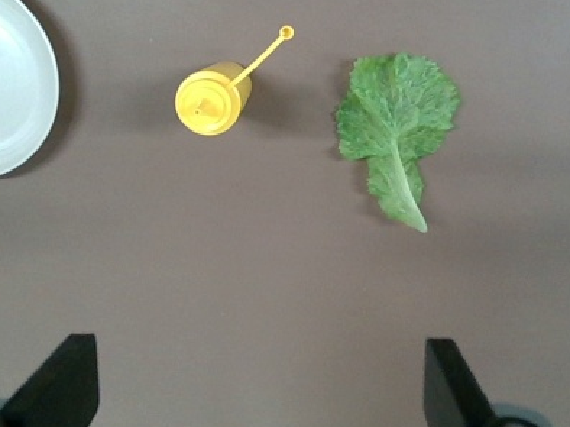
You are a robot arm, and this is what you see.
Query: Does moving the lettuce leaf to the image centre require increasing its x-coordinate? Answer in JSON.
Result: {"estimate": "no"}
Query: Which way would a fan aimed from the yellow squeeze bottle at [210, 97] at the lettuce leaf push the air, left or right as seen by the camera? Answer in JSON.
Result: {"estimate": "right"}
